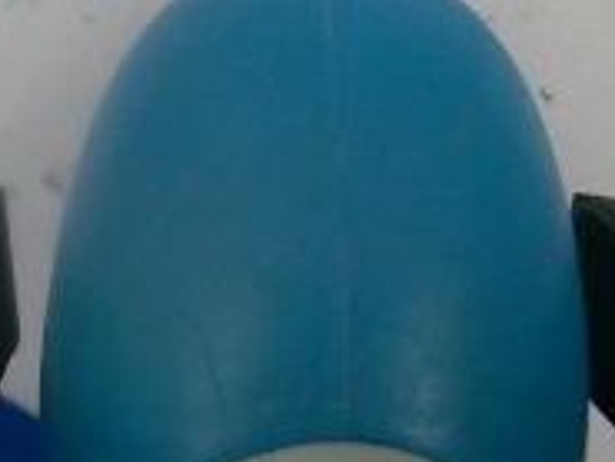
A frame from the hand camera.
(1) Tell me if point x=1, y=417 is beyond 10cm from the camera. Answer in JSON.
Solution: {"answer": true}
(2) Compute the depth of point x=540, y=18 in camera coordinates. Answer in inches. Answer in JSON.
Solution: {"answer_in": 8.7}
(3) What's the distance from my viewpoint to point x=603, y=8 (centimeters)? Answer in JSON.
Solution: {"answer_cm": 22.2}
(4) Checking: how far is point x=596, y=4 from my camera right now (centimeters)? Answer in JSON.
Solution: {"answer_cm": 22.1}
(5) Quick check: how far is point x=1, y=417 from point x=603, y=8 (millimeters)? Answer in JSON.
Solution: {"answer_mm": 229}
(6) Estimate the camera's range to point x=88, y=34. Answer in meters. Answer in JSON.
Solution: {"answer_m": 0.207}
